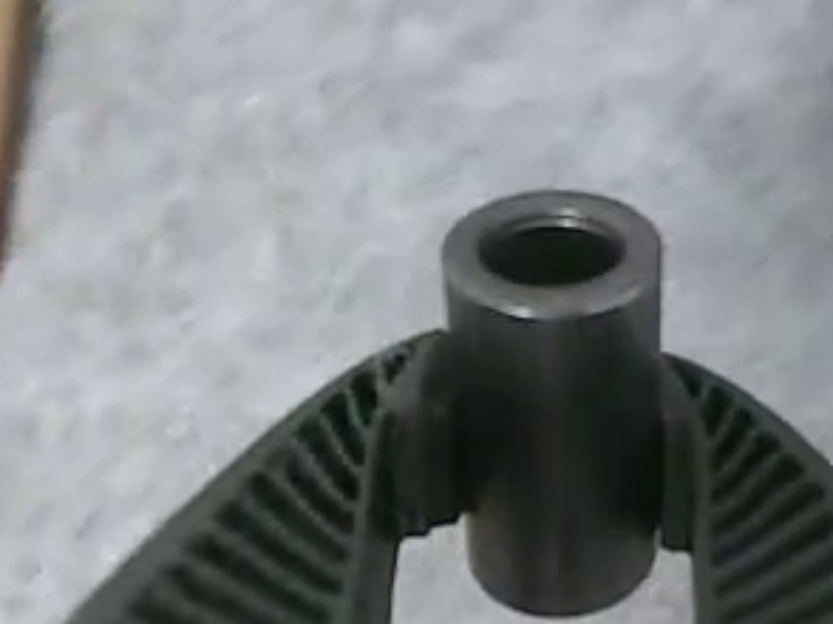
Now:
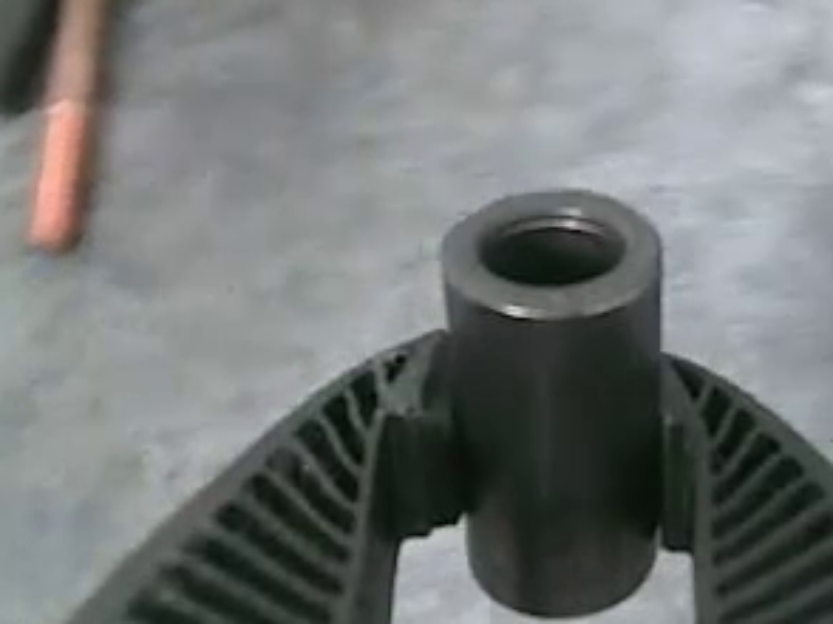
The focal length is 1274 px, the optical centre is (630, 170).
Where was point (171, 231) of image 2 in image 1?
[41, 175]
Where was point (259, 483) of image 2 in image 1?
on the gripper
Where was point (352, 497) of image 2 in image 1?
on the gripper
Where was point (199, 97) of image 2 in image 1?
[51, 30]
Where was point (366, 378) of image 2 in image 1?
on the gripper
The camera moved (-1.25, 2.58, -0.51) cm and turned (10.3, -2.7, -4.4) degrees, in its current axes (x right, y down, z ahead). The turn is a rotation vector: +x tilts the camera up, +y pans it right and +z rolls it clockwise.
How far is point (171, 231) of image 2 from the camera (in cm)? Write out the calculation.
Match in image 1: (41, 175)
Lens distortion: small
Corrected for the turn = (41, 175) rotated by (-10.3, 2.7, 4.4) degrees = (98, 361)
Parallax in y = 361 - 231 = 130 px
Pixels from centre = 361 - 170 = 191 px
Depth = (focal length × move down - pixels from centre × move ahead) / parallax = (1274 × 2.58 - 191 × (-0.51)) / 130 = (3286.92 - (-97.41)) / 130 = 3384.33 / 130 = 26.0 cm
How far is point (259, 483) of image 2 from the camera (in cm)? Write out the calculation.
Match in image 1: it moves with the camera, so can't triangulate
Estimated depth ≈ 10.3 cm
